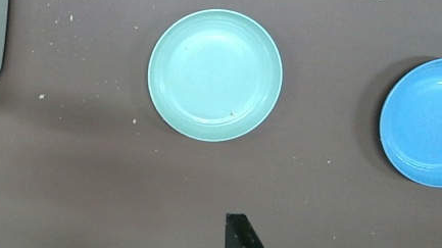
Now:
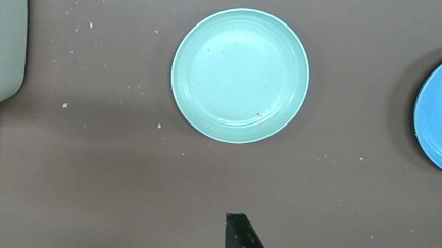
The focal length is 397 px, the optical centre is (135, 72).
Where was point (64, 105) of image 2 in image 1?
[41, 96]
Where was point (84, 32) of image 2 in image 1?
[64, 24]
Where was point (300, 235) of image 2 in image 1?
[267, 234]
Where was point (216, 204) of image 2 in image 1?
[187, 202]
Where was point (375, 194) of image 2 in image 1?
[339, 196]
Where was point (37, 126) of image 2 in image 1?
[12, 116]
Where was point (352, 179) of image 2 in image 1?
[319, 181]
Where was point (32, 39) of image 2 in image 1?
[11, 28]
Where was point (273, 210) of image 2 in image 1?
[241, 209]
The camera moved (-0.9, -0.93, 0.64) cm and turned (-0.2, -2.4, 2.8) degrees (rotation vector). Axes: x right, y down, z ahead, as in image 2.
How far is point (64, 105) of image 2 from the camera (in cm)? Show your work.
In image 1: (41, 96)
Lens distortion: small
Without the rotation = (41, 96) rotated by (0.2, 2.4, -2.8) degrees = (60, 99)
Parallax in y = 99 - 105 = -6 px, too small to triangulate
Estimated depth ≈ 62.2 cm
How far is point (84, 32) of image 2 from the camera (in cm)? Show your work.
In image 1: (64, 24)
Lens distortion: small
Without the rotation = (64, 24) rotated by (0.2, 2.4, -2.8) degrees = (79, 26)
Parallax in y = 26 - 32 = -6 px, too small to triangulate
Estimated depth ≈ 60.4 cm
